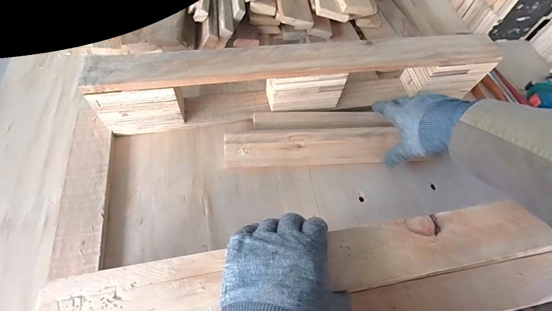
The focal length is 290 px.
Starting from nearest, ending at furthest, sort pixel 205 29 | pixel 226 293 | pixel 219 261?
1. pixel 226 293
2. pixel 219 261
3. pixel 205 29

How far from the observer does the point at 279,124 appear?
49.5 cm

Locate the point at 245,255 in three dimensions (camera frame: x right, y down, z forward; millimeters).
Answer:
(-28, 91, 265)

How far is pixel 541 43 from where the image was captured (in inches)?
25.81

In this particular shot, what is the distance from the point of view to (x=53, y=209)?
0.42 m

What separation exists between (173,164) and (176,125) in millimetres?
69

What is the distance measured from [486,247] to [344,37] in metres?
0.42

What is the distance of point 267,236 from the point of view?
277mm

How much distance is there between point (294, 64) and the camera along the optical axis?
437 millimetres

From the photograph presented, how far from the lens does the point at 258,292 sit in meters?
0.24

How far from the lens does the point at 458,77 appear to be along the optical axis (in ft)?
1.68

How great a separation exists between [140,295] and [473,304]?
411 mm

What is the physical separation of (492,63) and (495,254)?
13.43 inches

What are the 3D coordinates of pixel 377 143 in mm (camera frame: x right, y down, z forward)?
(169, -20, 483)

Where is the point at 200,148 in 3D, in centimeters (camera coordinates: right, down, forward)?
(-12.8, -1.2, 48.6)

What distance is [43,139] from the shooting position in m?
0.48

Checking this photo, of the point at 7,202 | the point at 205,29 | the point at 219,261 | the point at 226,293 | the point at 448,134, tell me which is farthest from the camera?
the point at 205,29

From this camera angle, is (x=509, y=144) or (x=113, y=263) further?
(x=113, y=263)

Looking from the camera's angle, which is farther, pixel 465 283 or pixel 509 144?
pixel 465 283

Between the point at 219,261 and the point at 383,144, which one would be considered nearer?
the point at 219,261

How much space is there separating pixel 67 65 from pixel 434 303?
29.10 inches

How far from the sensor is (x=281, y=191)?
0.46m

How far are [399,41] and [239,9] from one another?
0.28 metres
